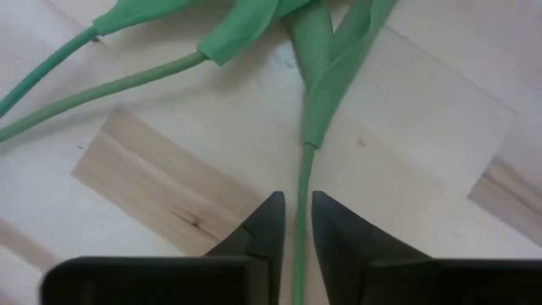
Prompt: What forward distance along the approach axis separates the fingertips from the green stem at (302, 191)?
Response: Approx. 10 mm

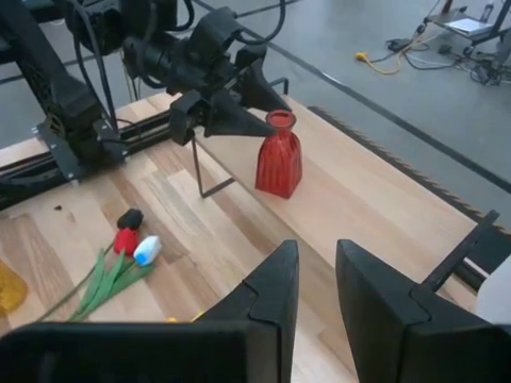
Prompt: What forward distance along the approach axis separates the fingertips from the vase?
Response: Approx. 327 mm

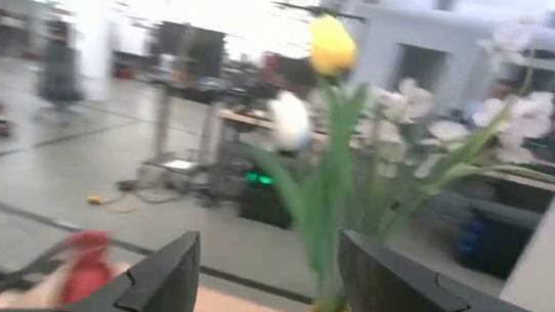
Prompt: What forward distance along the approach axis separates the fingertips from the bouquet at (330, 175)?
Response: Approx. 159 mm

